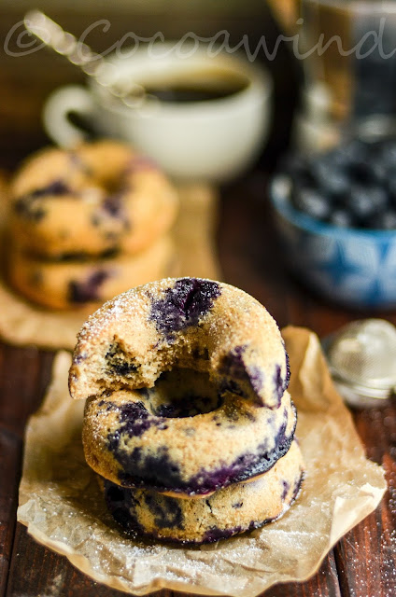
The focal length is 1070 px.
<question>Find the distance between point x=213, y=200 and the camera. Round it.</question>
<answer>0.56 meters</answer>
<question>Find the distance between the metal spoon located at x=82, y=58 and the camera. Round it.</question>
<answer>0.56 meters</answer>
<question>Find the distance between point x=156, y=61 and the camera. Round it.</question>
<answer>0.58 meters</answer>
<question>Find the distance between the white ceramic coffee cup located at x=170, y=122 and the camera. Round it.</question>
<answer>0.54 meters</answer>
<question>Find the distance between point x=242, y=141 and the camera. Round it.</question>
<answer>0.56 meters</answer>
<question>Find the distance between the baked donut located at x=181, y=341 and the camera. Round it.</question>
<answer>0.37 meters</answer>
